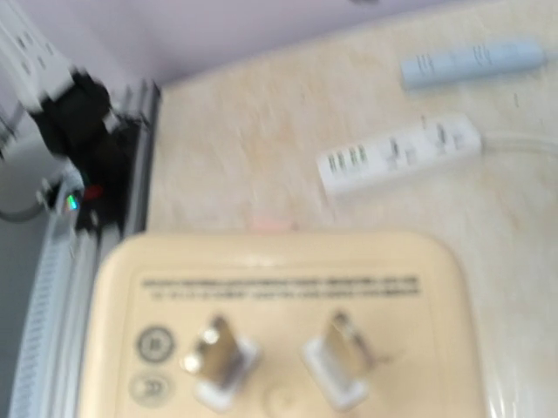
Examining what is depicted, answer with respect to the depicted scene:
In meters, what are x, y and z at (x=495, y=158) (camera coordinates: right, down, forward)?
(0.221, -0.051, 0.417)

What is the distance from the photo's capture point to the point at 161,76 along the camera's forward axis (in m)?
0.723

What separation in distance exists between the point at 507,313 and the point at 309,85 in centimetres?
38.5

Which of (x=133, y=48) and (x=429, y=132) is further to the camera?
(x=133, y=48)

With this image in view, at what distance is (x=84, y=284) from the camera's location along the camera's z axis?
458mm

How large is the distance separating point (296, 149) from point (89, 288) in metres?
0.276

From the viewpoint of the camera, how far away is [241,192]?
0.485 meters

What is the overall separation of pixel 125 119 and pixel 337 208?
36.4cm

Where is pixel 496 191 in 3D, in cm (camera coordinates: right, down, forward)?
(20.9, -1.7, 39.3)

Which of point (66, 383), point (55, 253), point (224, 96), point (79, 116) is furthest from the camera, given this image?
point (224, 96)

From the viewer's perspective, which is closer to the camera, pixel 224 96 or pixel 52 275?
pixel 52 275

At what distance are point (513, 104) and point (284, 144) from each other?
0.268m

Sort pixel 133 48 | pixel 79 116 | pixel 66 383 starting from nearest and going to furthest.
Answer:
pixel 66 383
pixel 79 116
pixel 133 48

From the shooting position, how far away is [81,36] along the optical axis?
2.137 ft

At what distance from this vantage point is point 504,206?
379 millimetres

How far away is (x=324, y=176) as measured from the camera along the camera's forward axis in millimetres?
422

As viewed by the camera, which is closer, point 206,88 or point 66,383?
point 66,383

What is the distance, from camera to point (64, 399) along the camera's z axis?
0.372 metres

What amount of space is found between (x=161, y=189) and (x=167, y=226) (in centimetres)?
6.4

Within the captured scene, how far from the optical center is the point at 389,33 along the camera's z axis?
24.24 inches

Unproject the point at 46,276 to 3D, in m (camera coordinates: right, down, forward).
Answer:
(-0.266, 0.079, 0.483)

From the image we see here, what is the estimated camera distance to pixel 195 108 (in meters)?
0.621

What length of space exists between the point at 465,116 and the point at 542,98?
0.314 feet
